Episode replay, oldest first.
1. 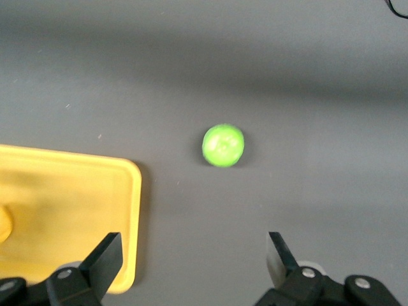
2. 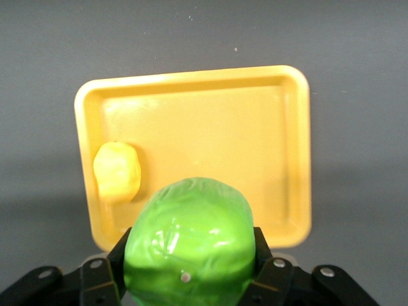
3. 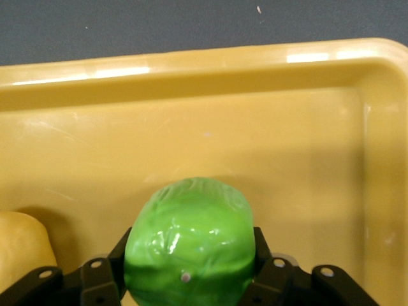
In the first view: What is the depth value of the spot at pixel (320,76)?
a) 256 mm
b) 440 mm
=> b
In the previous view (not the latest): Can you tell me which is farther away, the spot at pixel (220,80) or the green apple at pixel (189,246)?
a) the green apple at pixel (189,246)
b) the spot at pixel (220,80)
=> b
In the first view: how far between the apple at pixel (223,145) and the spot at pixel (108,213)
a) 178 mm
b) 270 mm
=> b
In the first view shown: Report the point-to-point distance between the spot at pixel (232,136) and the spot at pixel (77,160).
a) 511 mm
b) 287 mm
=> b
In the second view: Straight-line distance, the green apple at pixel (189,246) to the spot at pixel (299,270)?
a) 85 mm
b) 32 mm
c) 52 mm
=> c
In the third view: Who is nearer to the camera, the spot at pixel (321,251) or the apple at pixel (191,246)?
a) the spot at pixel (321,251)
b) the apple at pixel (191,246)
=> b
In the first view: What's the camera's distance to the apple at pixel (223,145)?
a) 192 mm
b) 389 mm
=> b
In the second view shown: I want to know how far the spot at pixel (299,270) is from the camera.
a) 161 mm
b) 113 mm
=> b
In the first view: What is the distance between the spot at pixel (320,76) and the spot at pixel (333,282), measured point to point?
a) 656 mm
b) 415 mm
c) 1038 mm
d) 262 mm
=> b
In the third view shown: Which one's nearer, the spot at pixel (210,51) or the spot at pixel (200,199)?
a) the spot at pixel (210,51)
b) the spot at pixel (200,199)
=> b
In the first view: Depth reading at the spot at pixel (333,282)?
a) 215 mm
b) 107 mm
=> b
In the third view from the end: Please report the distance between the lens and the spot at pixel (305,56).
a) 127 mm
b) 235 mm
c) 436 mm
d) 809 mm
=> c
